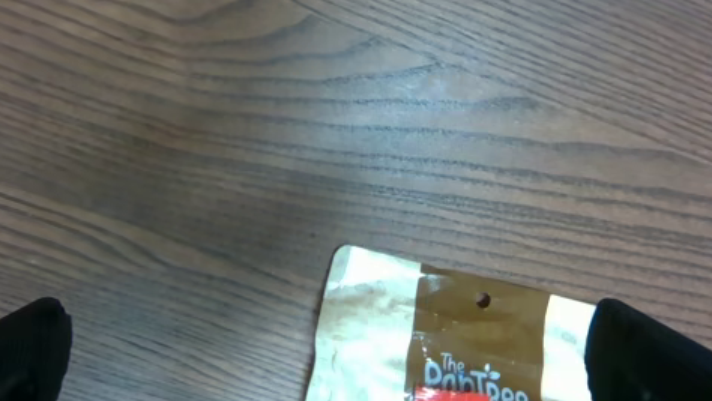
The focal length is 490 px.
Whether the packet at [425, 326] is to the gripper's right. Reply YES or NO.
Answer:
YES
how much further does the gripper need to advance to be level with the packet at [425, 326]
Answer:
11.2 centimetres
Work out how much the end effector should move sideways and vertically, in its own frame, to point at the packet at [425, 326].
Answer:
right 5.2 centimetres and down 11.4 centimetres
